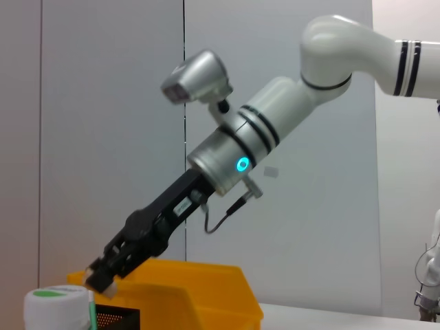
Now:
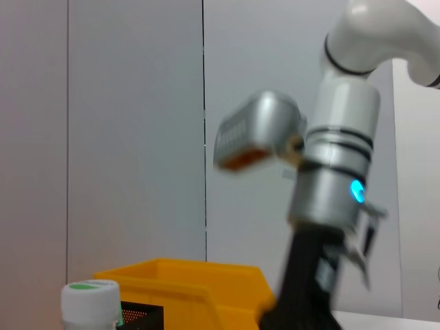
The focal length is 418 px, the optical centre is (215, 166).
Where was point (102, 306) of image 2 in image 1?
[70, 315]
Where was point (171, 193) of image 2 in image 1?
[149, 191]
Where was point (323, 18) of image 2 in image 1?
[304, 13]
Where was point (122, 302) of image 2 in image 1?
[97, 306]
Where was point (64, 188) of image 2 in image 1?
[35, 185]
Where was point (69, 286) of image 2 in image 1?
[32, 293]
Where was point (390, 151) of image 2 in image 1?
[370, 148]
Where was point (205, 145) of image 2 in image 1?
[185, 142]
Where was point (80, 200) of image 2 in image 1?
[52, 198]
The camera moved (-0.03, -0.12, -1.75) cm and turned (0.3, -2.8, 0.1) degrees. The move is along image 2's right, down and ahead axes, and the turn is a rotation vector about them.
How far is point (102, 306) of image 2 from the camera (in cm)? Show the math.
Same point in image 1: (70, 315)
Lens distortion: small
Corrected for the turn = (70, 315) rotated by (-0.3, 2.8, -0.1) degrees = (93, 315)
Shift in x = 93 - 102 = -9 px, too small to triangulate
Estimated depth ≈ 22.7 cm
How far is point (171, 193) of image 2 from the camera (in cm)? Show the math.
Same point in image 1: (149, 191)
Lens distortion: small
Corrected for the turn = (149, 191) rotated by (-0.3, 2.8, -0.1) degrees = (170, 193)
Shift in x = 170 - 171 = -1 px, too small to triangulate
Estimated depth ≈ 82.9 cm
